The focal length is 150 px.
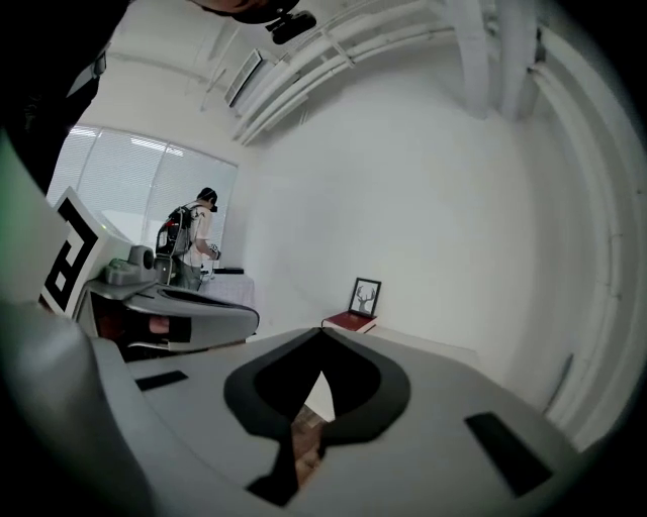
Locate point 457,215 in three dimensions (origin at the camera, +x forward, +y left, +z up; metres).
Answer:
(0.566, -0.612, 0.188)

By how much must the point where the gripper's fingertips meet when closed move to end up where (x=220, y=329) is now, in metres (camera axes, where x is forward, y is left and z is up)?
(-0.023, 0.063, 0.004)

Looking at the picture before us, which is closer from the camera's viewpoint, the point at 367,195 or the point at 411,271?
the point at 411,271

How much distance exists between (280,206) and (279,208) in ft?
0.075

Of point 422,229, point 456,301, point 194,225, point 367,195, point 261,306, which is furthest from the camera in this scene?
point 261,306

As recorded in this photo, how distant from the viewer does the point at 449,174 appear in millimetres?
584

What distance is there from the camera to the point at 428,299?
0.626 m

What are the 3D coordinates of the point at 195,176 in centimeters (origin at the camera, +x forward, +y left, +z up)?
(149.4, 169.8, 104.3)

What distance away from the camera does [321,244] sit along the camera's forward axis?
1073 mm

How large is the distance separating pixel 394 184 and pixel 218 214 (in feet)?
6.979

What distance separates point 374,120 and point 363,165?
402 mm

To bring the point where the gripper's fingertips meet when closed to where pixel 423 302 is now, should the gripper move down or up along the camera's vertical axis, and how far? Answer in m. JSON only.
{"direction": "down", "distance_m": 0.170}

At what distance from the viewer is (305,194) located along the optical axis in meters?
1.244

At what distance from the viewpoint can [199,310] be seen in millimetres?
75

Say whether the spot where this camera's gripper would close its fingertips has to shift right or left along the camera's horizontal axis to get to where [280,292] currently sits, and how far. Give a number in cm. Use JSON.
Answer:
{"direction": "left", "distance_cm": 40.0}

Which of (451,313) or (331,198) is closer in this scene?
(451,313)

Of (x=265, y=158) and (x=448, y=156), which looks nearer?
(x=448, y=156)

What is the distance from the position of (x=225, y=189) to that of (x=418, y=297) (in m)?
2.462

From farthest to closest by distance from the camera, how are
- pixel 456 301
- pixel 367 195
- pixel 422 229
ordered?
pixel 367 195 > pixel 422 229 > pixel 456 301

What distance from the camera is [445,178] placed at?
23.58 inches

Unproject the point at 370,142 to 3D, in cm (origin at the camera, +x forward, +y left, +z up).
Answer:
(88.5, -30.8, 77.8)

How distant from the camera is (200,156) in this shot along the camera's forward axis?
147.6 cm

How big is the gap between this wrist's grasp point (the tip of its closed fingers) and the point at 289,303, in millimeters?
1213

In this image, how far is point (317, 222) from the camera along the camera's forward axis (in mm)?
1122

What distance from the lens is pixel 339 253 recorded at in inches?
38.39

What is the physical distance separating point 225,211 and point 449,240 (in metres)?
2.404

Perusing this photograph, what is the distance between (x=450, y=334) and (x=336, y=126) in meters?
1.674
